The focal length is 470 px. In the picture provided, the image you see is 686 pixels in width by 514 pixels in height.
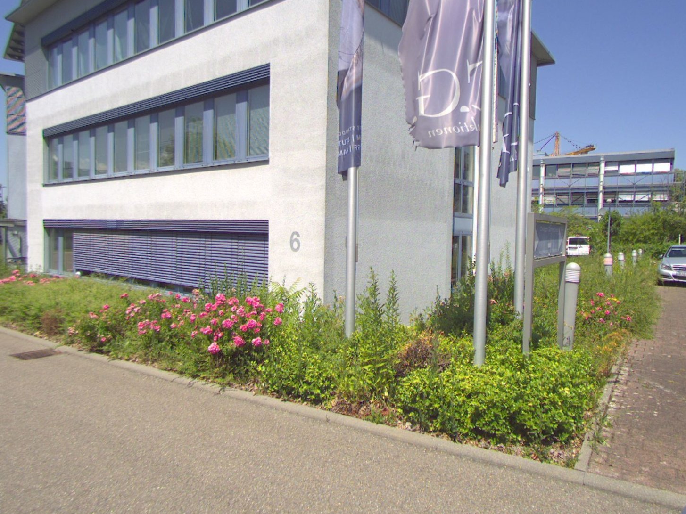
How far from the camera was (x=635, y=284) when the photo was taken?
9.57 meters

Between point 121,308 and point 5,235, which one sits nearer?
point 121,308

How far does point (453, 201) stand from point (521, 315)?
8.08 meters

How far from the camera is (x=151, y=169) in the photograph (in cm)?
1295

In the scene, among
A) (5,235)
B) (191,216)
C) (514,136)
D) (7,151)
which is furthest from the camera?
(7,151)

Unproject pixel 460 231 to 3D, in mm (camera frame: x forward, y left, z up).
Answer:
(14126, -3562, 753)

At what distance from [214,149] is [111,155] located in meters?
5.08

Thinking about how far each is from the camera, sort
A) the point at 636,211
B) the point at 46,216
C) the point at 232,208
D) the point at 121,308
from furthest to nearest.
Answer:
the point at 636,211 > the point at 46,216 > the point at 232,208 > the point at 121,308

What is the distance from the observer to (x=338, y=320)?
9.38 meters

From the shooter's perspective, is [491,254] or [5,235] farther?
[5,235]

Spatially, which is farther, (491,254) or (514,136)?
(514,136)

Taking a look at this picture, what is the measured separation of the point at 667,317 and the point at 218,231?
9549 mm

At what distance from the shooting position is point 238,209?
1061cm

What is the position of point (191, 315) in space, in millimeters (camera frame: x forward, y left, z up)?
(6881, 2206, -824)

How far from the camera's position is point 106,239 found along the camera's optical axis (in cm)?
1472

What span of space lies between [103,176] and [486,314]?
13000 mm

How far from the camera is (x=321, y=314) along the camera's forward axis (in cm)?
676

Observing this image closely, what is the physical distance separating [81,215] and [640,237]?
40.7 metres

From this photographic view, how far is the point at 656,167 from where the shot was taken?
46.2m

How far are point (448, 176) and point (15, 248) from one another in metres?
23.7

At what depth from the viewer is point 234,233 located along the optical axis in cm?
1087

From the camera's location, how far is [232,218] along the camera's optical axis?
35.4 feet

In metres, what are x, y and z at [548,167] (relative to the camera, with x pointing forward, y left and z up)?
(56.17, -24.97, 10.49)
